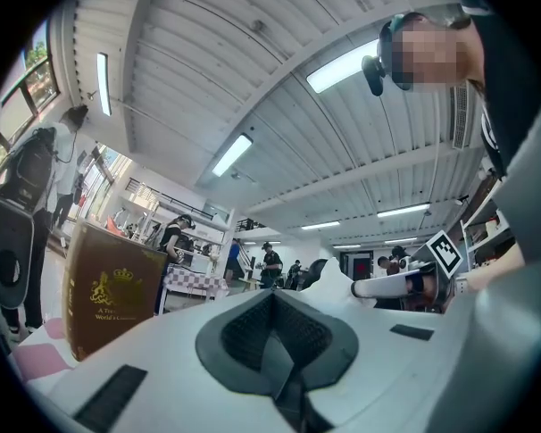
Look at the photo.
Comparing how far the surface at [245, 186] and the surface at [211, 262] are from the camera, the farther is the surface at [245, 186].
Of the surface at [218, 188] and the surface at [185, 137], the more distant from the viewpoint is the surface at [218, 188].
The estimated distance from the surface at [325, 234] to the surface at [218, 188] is 15 ft.
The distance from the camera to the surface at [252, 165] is 9 ft.
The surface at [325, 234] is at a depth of 18 ft.
